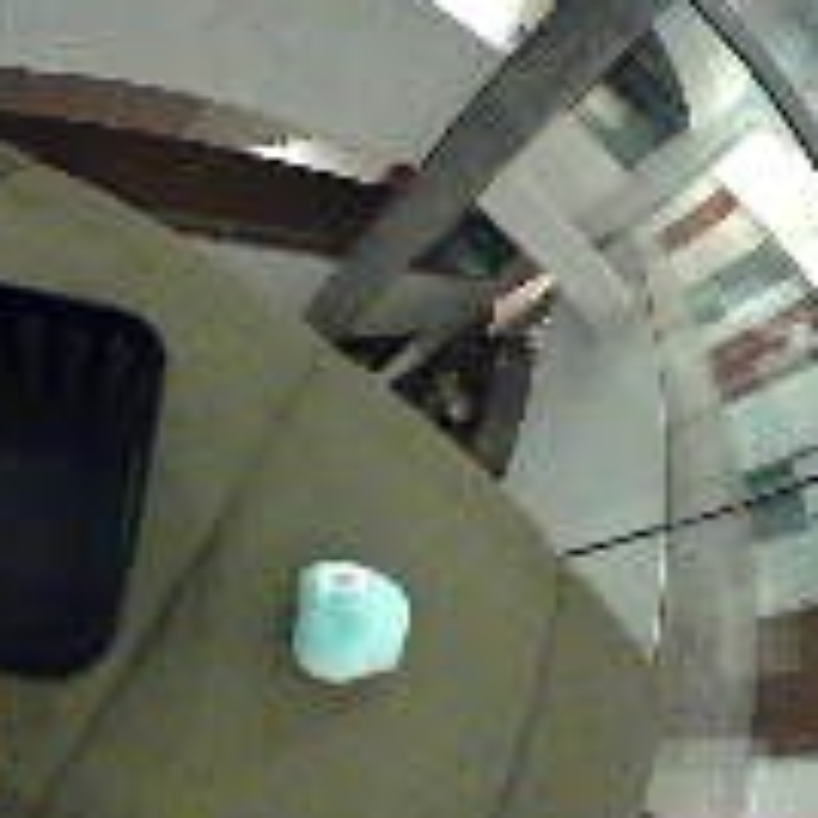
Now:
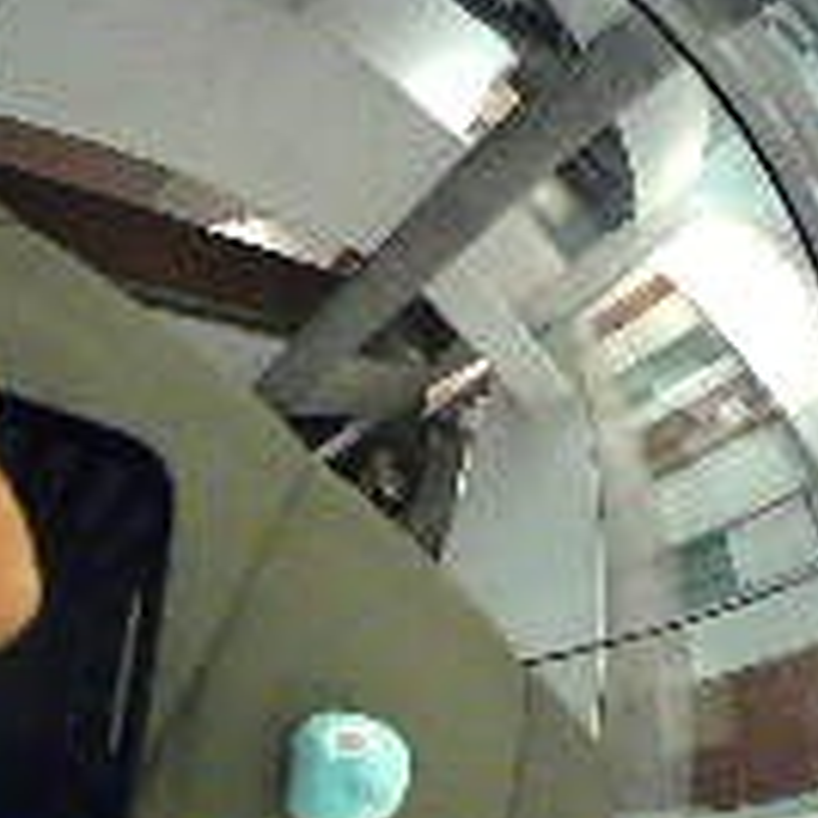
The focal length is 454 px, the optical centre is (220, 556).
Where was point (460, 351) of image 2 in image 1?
[521, 264]
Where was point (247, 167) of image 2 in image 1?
[278, 88]
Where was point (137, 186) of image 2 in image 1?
[170, 120]
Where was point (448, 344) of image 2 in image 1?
[508, 258]
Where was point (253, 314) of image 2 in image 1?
[301, 235]
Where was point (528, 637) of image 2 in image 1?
[591, 558]
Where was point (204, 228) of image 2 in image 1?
[244, 154]
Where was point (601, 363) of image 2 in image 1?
[669, 278]
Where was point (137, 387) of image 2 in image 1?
[150, 288]
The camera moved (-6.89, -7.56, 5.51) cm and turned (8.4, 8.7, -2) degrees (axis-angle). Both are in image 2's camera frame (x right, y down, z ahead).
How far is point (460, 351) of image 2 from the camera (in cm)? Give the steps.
Same point in image 1: (521, 264)
Lens distortion: too large to triangulate
Estimated depth ≈ 504.2 cm
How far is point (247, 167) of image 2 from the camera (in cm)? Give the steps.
Same point in image 1: (278, 88)
Lens distortion: too large to triangulate
Estimated depth ≈ 294.7 cm
